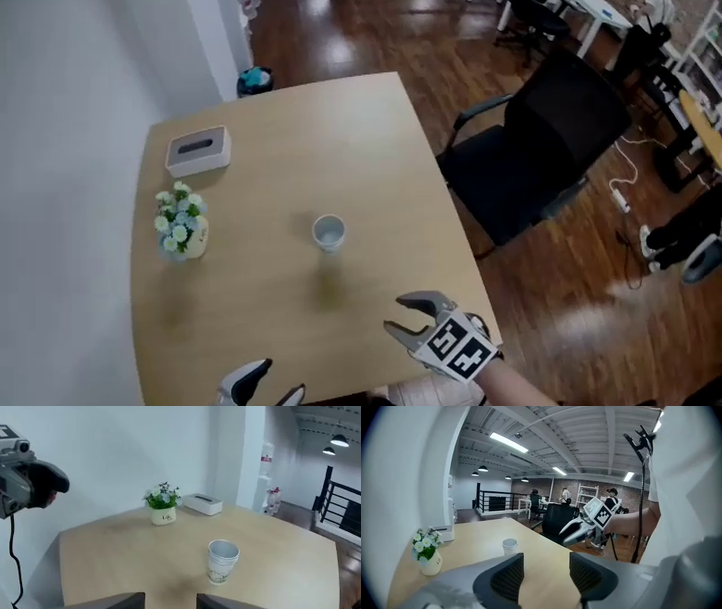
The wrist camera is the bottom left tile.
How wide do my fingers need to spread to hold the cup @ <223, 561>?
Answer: 0.067 m
